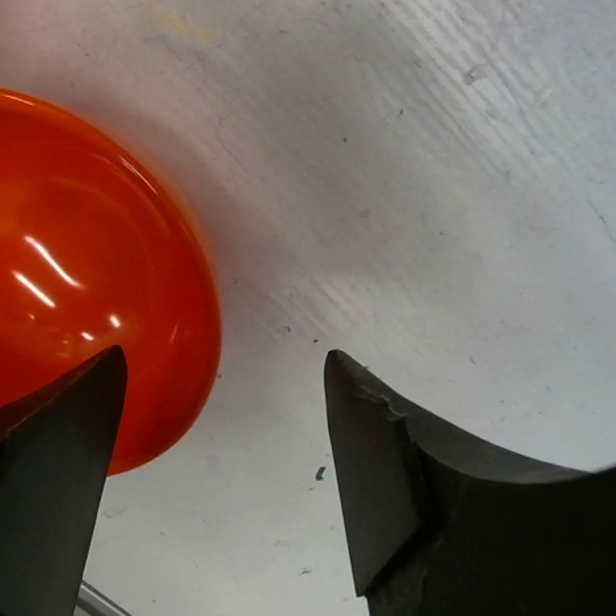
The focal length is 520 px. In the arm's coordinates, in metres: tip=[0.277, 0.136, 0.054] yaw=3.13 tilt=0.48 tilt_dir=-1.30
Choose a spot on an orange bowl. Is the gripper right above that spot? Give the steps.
Orange bowl: at (1, 244)
Spot straight below the gripper: (224, 362)
Error right in the picture ~ -0.075 m
Error up in the picture ~ 0.025 m
Picture right, in the arm's axes = (cos(yaw), sin(yaw)) = (cos(3.13), sin(3.13)) = (-1.000, 0.012)
Picture up, in the arm's axes = (-sin(yaw), cos(yaw)) = (-0.012, -1.000)
Move = error right * picture right + error up * picture up = -0.075 * (-1.000, 0.012) + 0.025 * (-0.012, -1.000) = (0.075, -0.026) m
New position = tip + move = (0.277, 0.136) + (0.075, -0.026) = (0.352, 0.110) m
Length of the move = sqrt(0.075**2 + (-0.026)**2) = 0.079 m
Lined up (within 0.02 m)? 0.079 >= 0.02, so no
